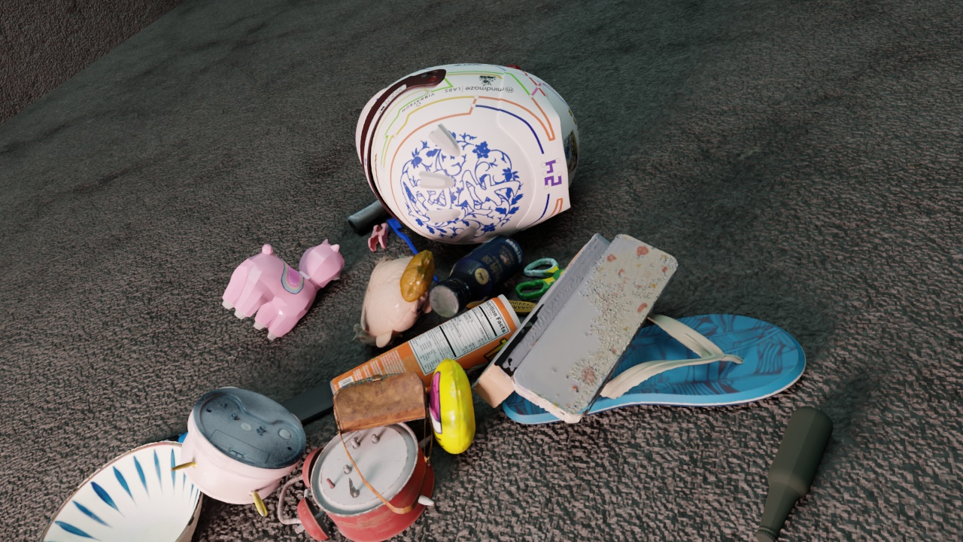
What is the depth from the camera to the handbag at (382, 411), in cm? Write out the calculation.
Opposite edges: (397, 374), (396, 514)
Actual span parallel to the image plane ≈ 12.7 cm
Apparent span = √((397 − 396)² + (514 − 374)²) = 140 px
Focal length ≈ 690 px
Depth = focal length × actual span / apparent span = 690 × 12.7 / 140 = 62.6 cm
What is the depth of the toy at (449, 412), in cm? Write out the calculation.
Opposite edges: (445, 359), (456, 454)
Actual span parallel to the image plane ≈ 9.5 cm
Apparent span = √((456 − 445)² + (454 − 359)²) = 96 px
Depth = focal length × actual span / apparent span = 690 × 9.5 / 96 = 68.3 cm
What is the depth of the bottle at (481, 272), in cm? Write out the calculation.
Opposite edges: (431, 308), (520, 246)
Actual span parallel to the image plane ≈ 12.9 cm
Apparent span = √((520 − 431)² + (308 − 246)²) = 108 px
Depth = focal length × actual span / apparent span = 690 × 12.9 / 108 = 82.4 cm
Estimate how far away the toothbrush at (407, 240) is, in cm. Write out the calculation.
Opposite edges: (390, 218), (437, 281)
Actual span parallel to the image plane ≈ 11.3 cm
Apparent span = √((437 − 390)² + (281 − 218)²) = 79 px
Depth = focal length × actual span / apparent span = 690 × 11.3 / 79 = 98.7 cm
